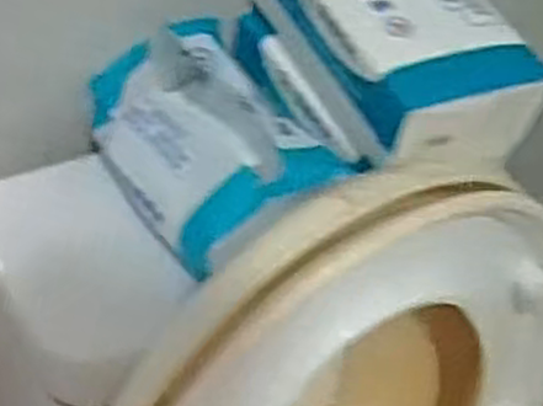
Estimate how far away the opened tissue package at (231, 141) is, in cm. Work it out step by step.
Edge pixels: (132, 46), (262, 223)
True span ≈ 11.7 cm
Span in pixels = √((262 − 132)² + (223 − 46)²) = 220 px
Focal length ≈ 950 px
Distance from the camera = focal length × true span / span in pixels = 950 × 11.7 / 220 = 50.5 cm
